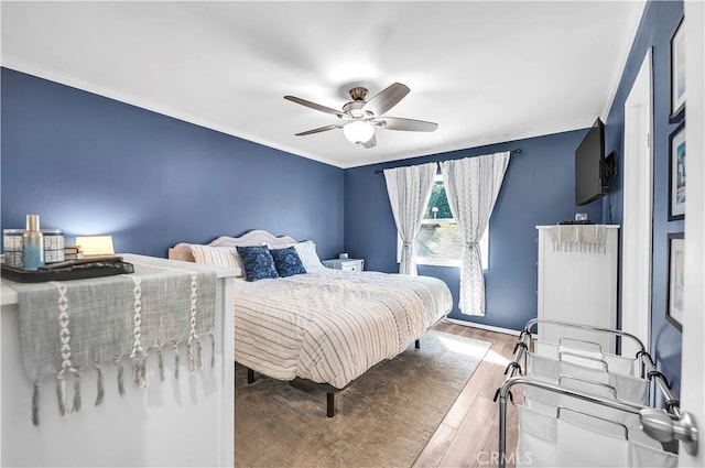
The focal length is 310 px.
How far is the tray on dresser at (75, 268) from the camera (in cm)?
85.4
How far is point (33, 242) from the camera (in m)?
0.866
